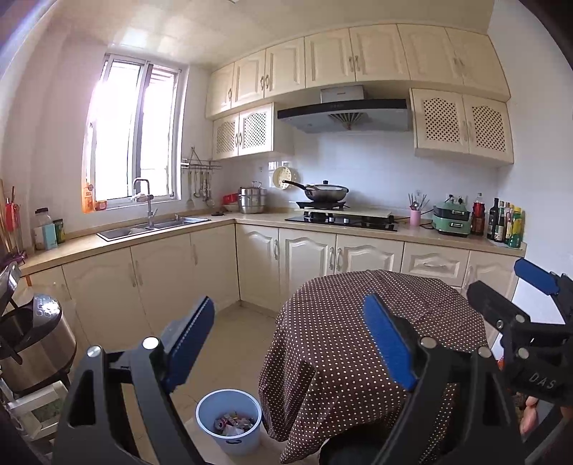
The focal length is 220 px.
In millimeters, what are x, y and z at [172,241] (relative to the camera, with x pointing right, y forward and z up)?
(-700, 1204, -16)

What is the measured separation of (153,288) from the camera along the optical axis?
1.102 metres

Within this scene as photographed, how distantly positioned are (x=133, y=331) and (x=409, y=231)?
68.59 inches

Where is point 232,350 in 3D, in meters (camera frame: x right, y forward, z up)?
(-0.366, 1.294, -0.732)

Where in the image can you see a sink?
(154, 225)

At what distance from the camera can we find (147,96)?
1.383 m

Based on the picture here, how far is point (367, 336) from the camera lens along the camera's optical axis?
42.2cm

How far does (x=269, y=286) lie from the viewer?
1.640m

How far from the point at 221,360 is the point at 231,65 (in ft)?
8.080

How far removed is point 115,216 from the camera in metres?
1.269

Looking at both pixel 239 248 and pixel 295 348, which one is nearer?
pixel 295 348

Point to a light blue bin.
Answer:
(229,422)

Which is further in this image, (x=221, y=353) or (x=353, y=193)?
(x=353, y=193)

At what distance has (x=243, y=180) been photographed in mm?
2251

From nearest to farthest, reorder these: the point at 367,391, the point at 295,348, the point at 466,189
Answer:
the point at 367,391
the point at 295,348
the point at 466,189

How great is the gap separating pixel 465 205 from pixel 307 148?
1428 mm

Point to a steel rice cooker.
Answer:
(35, 340)

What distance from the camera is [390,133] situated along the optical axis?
1467 millimetres

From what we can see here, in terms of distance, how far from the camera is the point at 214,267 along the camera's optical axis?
153.7 centimetres

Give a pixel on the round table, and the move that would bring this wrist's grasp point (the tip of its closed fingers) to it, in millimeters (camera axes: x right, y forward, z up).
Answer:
(357, 322), offset (165, 352, -164)

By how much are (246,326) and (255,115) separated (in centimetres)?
175.8
